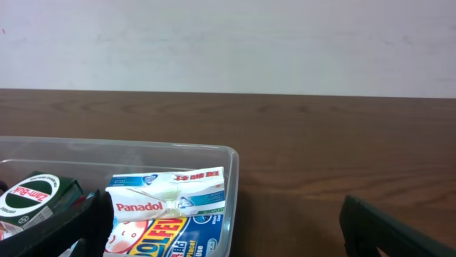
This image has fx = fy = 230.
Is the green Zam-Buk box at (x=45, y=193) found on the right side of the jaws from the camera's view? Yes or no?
No
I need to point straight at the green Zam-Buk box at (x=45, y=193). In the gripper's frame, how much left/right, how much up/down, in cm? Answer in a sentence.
Aligning the claw with the green Zam-Buk box at (x=45, y=193) in the gripper frame takes 18.8 centimetres to the left and 9.0 centimetres down.
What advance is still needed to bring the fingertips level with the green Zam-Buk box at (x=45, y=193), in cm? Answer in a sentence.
The forward distance from the fingertips along the approach axis to the green Zam-Buk box at (x=45, y=193) is 11.5 centimetres.
